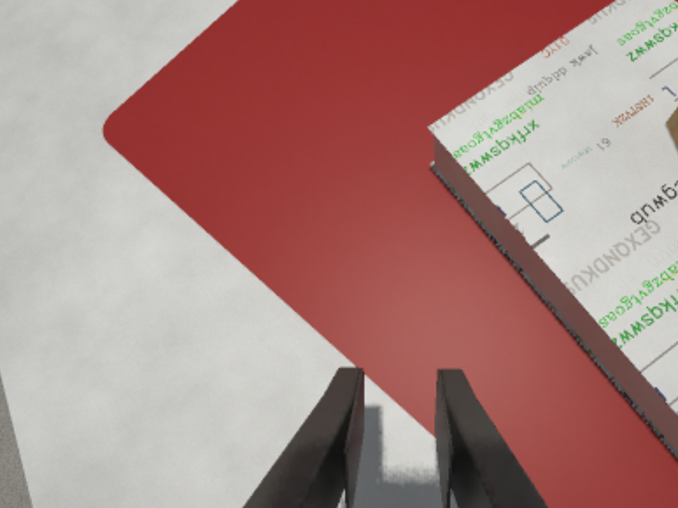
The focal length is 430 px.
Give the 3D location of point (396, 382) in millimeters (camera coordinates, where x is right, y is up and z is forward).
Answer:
(27, -56, 182)

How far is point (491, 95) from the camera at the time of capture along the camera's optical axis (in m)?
0.190

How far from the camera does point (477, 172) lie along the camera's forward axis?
178 mm

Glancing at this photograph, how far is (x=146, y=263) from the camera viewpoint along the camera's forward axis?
0.233m

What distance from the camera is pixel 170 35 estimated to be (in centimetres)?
28.4

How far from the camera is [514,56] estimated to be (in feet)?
0.753

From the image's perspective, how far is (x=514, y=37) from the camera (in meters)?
0.234

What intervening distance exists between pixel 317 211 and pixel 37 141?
160 millimetres

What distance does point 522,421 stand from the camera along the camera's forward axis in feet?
0.535

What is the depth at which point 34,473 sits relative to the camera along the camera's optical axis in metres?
0.206

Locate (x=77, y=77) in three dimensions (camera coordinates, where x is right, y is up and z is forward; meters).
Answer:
(-0.136, 0.092, 0.287)

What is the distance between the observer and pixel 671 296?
14.1 centimetres

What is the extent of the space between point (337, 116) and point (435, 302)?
111 mm

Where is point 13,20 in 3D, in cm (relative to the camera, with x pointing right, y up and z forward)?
(-18.0, 13.0, 31.3)
